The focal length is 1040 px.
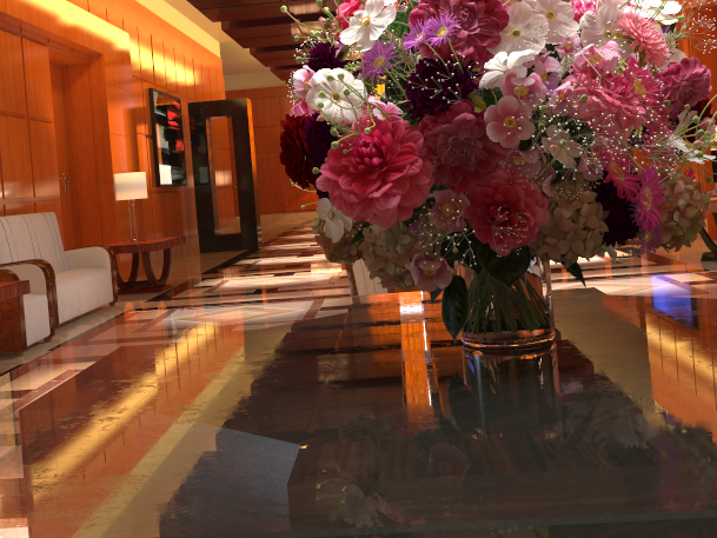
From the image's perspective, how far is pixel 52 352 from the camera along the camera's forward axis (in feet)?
6.08

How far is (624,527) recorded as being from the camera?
802 millimetres

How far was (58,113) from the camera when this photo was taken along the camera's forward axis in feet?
39.1

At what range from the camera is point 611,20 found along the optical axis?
1413 mm

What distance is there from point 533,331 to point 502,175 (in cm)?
29

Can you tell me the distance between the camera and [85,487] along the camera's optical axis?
0.97m

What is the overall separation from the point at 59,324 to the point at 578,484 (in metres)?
8.24

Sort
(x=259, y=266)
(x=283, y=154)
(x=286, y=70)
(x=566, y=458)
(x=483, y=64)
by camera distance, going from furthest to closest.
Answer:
1. (x=286, y=70)
2. (x=259, y=266)
3. (x=283, y=154)
4. (x=483, y=64)
5. (x=566, y=458)

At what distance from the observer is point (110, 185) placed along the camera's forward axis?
12.2 m

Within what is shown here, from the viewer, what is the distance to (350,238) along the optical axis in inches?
65.4

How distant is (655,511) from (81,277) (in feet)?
27.7

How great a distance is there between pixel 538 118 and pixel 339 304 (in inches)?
36.7

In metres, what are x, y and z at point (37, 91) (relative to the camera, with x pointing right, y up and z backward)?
(-3.20, 1.77, -10.15)

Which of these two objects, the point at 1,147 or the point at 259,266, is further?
the point at 259,266

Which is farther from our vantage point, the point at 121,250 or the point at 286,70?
the point at 286,70

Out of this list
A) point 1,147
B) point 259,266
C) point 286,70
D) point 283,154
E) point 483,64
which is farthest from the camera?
point 286,70

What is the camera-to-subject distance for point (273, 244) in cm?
1817

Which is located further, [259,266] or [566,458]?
[259,266]

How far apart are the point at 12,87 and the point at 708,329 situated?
350 inches

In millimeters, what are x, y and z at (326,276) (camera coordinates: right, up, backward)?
(-345, -73, -11267)

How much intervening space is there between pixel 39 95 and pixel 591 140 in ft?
31.5

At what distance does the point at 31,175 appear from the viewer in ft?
32.3

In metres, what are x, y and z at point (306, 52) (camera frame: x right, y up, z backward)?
(-0.90, 3.76, -17.87)
